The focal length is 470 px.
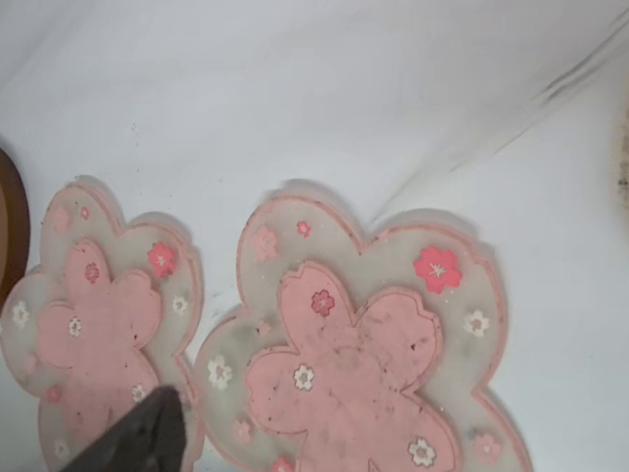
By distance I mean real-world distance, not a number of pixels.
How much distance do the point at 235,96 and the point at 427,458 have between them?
0.543 feet

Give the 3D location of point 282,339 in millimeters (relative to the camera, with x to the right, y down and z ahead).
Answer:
(-11, 40, 227)

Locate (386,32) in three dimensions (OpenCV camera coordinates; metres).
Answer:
(0.029, -0.077, 0.181)

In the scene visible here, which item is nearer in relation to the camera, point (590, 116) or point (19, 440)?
point (590, 116)

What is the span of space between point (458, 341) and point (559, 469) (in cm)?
5.1

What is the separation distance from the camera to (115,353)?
28.9cm

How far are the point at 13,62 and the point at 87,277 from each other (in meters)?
0.139

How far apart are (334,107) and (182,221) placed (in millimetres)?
99

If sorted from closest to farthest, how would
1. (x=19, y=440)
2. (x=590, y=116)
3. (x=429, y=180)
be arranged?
1. (x=590, y=116)
2. (x=429, y=180)
3. (x=19, y=440)

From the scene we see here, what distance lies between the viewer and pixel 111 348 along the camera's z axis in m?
0.290

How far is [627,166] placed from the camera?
13.6cm

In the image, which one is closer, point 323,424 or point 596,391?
point 596,391

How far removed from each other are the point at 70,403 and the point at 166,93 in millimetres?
171

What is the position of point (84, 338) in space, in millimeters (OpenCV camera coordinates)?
(-120, 47, 302)

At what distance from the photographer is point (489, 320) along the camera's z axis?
0.172 metres

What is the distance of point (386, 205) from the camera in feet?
0.622

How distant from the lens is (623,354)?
148mm

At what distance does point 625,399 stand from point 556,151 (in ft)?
0.261

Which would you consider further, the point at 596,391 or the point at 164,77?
the point at 164,77

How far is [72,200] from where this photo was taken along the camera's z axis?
11.64 inches

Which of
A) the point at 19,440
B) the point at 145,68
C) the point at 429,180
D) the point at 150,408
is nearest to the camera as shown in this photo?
the point at 150,408

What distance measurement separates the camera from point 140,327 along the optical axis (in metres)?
0.276

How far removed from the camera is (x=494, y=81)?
15.9 centimetres
